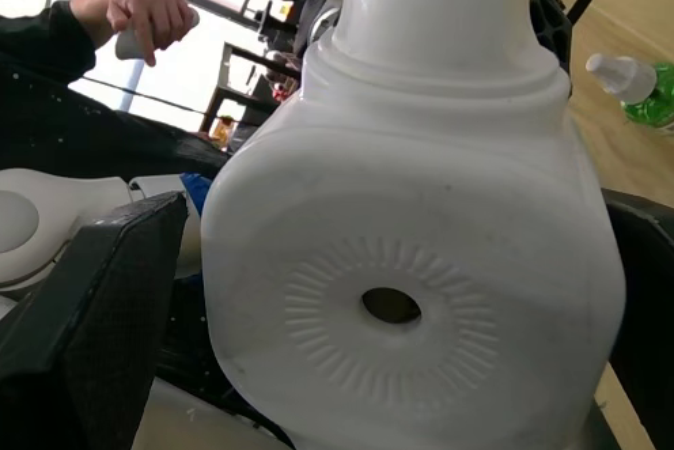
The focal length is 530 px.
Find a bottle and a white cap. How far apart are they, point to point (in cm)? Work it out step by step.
Bottle: pixel (662, 98), depth ≈ 35.5 cm
White cap: pixel (625, 78), depth ≈ 34.4 cm
Difference across the image ≈ 3.4 cm
Depth difference = 35.5 - 34.4 = 1.1 cm
Distance = √(difference across the image² + depth difference²) = √(3.4² + 1.1²) = 3.6 cm
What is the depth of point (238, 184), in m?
0.071
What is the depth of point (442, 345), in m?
0.077
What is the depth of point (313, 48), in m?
0.080
